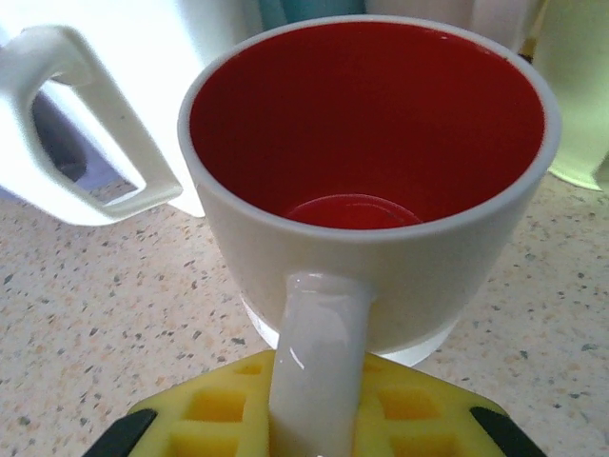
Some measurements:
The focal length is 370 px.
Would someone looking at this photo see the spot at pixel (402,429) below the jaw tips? yes
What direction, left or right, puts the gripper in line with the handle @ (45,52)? left
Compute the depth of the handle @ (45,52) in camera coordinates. about 8.6 cm
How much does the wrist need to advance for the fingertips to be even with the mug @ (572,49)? about 7.0 cm
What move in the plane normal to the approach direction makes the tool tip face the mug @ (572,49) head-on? 8.7 cm to the right, then 7.2 cm up
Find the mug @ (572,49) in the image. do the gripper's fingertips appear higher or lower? lower
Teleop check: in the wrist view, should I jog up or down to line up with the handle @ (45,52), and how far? 7.2 cm up
